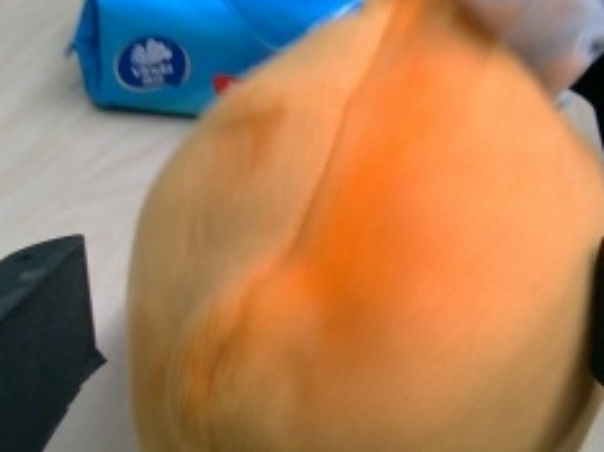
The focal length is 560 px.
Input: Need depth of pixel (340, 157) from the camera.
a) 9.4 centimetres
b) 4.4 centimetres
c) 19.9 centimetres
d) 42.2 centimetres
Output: a
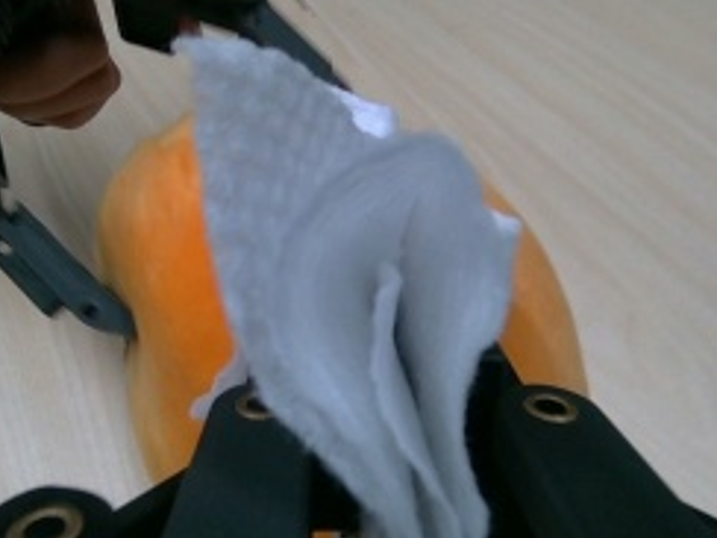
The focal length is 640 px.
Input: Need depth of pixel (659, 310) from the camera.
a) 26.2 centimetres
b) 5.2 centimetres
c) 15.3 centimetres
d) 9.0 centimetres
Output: a
